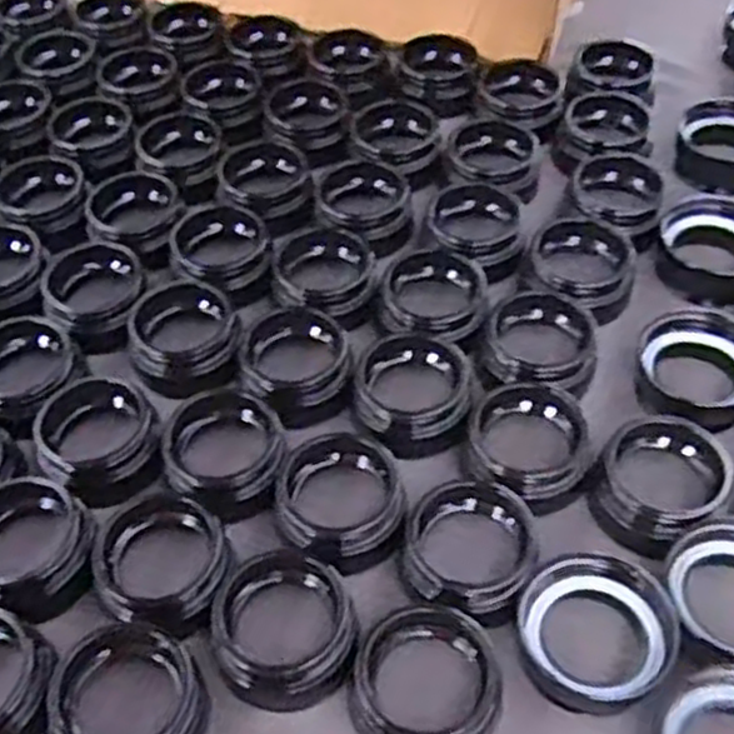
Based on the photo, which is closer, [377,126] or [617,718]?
[617,718]

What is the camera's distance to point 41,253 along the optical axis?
0.583 metres

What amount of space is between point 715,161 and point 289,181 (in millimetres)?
294

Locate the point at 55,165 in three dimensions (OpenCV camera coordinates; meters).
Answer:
(-0.220, -0.142, 0.653)

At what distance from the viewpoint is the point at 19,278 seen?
585mm

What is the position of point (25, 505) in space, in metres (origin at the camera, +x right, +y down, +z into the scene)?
(-0.175, 0.071, 0.473)

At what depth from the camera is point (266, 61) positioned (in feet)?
2.383

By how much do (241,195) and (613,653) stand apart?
37.8cm

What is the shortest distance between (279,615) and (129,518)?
90 mm

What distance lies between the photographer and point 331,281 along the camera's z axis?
0.589m

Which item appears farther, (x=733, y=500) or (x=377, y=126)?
(x=377, y=126)

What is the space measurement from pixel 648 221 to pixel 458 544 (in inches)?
10.20

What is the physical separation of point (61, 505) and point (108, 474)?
0.046 metres

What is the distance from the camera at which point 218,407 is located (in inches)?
19.54

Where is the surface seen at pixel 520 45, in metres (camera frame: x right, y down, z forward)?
(0.126, -0.263, 0.762)

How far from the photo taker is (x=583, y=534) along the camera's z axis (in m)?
0.476

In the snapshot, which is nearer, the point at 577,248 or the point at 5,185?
the point at 577,248

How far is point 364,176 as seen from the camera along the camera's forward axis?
2.042ft

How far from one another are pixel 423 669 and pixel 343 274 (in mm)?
260

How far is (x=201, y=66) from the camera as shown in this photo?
0.727m

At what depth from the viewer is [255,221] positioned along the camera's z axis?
586mm

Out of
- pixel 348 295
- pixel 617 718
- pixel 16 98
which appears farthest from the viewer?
pixel 16 98

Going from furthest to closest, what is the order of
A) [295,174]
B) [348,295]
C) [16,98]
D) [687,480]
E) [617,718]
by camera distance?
[16,98] → [295,174] → [348,295] → [687,480] → [617,718]
